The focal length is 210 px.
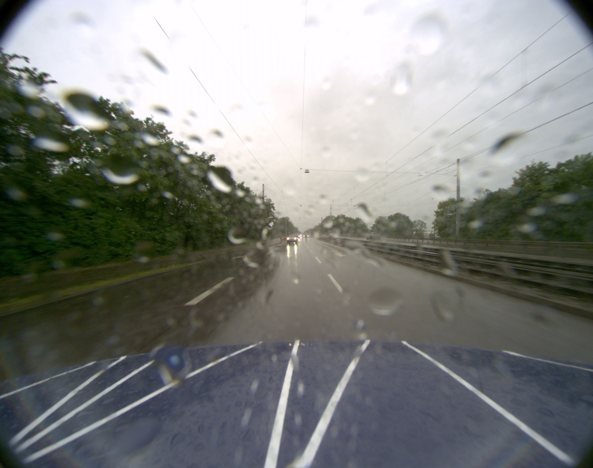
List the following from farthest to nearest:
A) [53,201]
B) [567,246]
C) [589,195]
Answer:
1. [589,195]
2. [567,246]
3. [53,201]

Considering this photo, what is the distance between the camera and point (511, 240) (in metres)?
22.5

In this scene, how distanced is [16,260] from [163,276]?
15.7 feet

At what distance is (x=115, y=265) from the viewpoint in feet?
36.9

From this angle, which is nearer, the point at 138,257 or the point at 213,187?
the point at 138,257

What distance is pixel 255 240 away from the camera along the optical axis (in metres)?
35.5

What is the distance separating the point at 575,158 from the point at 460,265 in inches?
974

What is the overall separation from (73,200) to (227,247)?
47.5ft

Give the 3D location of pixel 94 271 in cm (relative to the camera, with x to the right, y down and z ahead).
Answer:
(-950, 165, 972)

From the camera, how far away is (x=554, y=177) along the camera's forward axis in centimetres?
2032

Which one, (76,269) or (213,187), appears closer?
(76,269)

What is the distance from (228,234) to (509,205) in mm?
32003

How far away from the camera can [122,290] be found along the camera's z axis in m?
6.72

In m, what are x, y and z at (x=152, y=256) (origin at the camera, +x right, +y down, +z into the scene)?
(-9.59, 1.30, 13.74)

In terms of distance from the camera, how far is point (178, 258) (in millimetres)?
14633

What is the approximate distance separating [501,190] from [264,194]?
123 ft

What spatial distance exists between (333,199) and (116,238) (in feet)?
107

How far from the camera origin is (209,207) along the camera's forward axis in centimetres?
1980

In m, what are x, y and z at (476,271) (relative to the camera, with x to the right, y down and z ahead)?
(6.86, 1.34, 7.98)

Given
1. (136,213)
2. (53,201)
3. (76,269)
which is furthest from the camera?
(136,213)

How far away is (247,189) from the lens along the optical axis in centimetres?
3282

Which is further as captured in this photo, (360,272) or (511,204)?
(511,204)

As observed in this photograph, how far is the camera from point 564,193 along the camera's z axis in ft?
64.5
